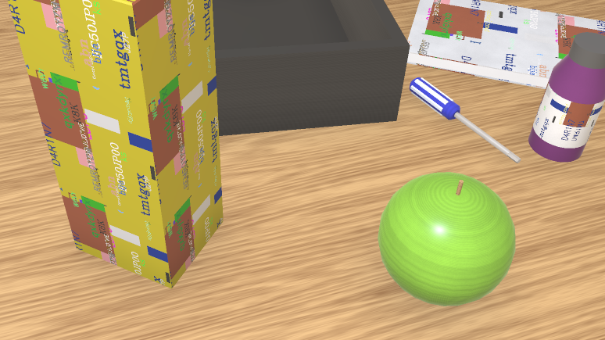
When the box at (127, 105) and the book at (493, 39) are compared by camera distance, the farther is the book.
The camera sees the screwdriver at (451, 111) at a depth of 56.0 cm.
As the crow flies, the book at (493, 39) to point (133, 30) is 44.6 cm.
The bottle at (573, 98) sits 49.6 cm from the camera.
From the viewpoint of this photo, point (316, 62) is 51.0 cm away.
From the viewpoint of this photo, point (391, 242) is 39.6 cm away.
